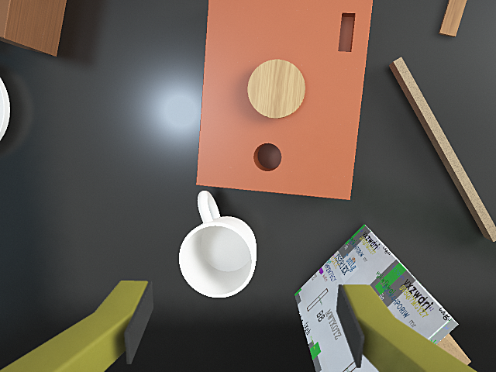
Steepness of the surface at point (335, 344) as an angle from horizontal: 79°
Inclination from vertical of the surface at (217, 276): 7°
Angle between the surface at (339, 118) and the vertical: 90°
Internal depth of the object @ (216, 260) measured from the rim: 57 millimetres
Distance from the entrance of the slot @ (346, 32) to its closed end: 12 millimetres
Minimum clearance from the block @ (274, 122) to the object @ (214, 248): 6 millimetres
